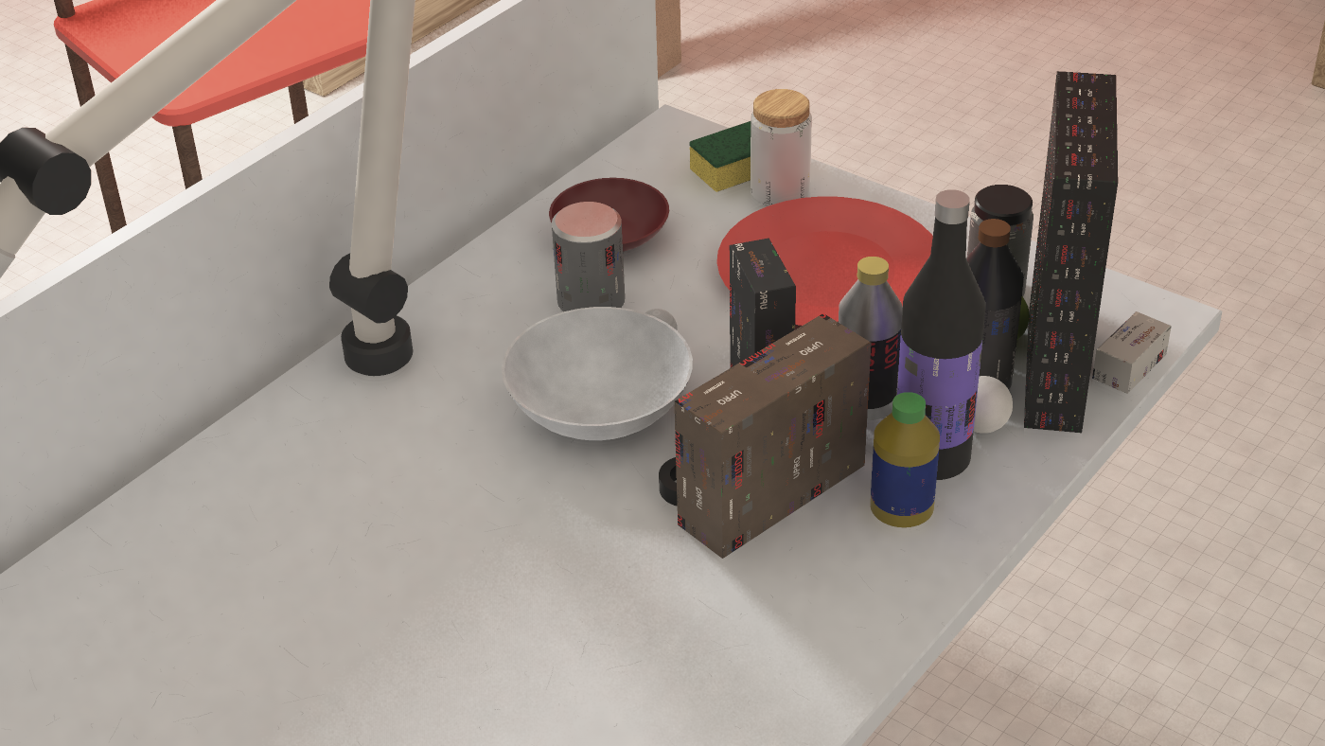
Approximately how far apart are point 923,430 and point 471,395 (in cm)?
49.1

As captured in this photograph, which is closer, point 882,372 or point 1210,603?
point 882,372

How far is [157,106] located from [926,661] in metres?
0.822

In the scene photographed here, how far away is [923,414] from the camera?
5.776ft

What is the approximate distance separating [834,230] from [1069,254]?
45.0 centimetres

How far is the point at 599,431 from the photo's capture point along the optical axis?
1866mm

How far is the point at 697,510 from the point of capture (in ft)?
5.871

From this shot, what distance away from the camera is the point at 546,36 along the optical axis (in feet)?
7.258

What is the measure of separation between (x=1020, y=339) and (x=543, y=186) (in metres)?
0.621

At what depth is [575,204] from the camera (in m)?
2.062

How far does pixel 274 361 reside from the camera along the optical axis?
2.038 m

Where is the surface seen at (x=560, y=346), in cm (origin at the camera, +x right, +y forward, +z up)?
(-10.6, 200.2, 2.7)

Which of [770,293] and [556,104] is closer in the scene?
[770,293]

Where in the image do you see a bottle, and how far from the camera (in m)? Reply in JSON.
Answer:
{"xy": [905, 464], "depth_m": 1.770}

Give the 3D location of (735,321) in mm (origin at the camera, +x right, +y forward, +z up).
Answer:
(74, 1938, 52)

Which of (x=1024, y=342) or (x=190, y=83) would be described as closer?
(x=190, y=83)

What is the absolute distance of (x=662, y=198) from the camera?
220.7cm

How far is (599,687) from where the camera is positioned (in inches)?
65.89

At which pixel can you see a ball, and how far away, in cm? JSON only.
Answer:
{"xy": [992, 405], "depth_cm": 188.5}
